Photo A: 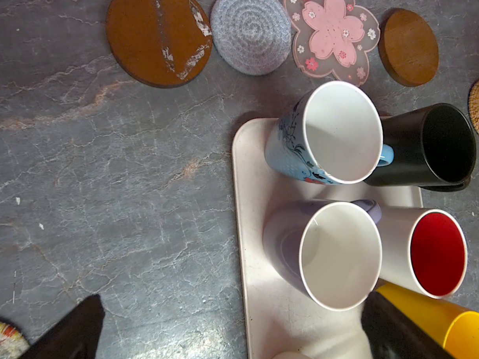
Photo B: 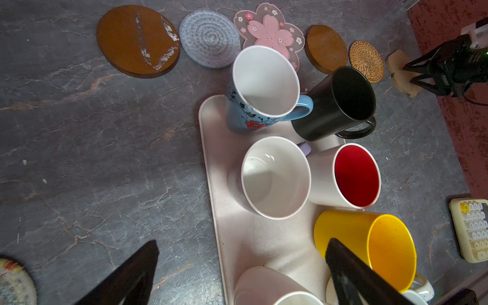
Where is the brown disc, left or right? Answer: left
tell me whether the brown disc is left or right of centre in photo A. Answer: right
